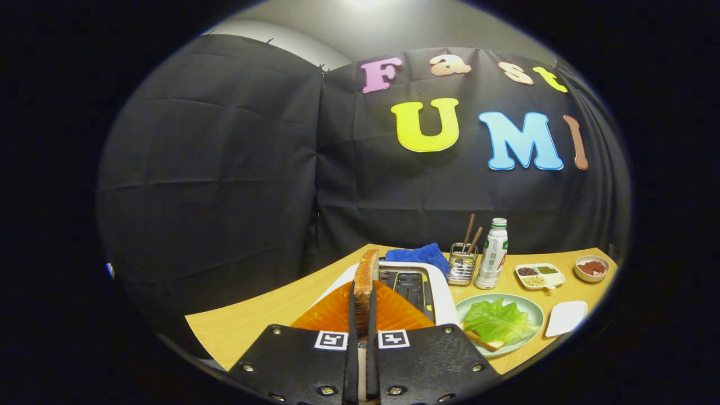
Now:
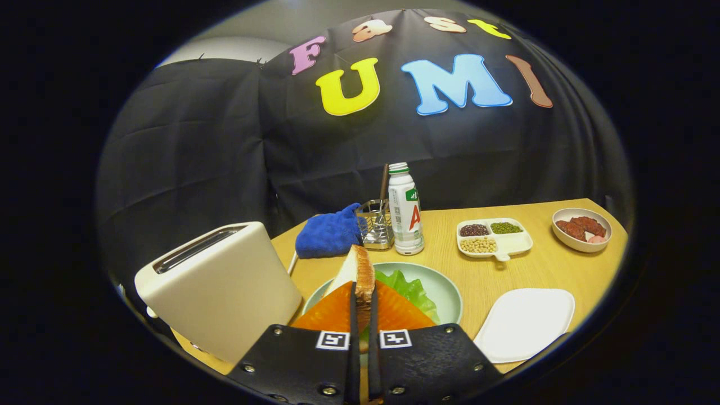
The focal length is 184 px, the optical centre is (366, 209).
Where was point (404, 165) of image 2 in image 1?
[503, 222]
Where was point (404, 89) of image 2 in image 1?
[479, 138]
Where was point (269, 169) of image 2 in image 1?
[319, 186]
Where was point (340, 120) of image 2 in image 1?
[413, 155]
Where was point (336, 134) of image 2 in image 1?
[406, 168]
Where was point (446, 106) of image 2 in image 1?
[514, 164]
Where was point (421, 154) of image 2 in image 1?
[485, 206]
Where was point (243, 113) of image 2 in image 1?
[303, 120]
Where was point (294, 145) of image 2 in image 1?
[356, 168]
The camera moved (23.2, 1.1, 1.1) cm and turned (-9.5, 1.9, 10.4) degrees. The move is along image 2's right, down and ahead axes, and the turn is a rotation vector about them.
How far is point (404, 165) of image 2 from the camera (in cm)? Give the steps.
In image 1: (503, 222)
Lens distortion: too large to triangulate
Estimated depth ≈ 33.5 cm
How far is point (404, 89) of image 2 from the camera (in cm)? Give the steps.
In image 1: (479, 138)
Lens distortion: too large to triangulate
Estimated depth ≈ 54.0 cm
